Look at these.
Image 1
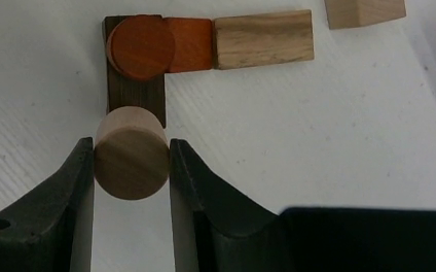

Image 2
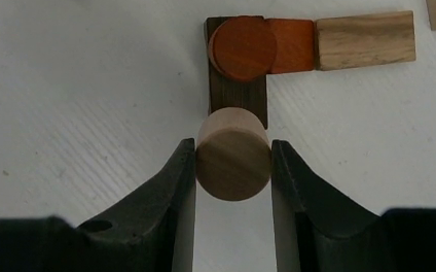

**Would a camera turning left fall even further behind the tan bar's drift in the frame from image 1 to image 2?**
yes

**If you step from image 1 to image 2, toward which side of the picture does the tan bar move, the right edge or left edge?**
right edge

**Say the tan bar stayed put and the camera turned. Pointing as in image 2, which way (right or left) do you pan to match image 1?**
right

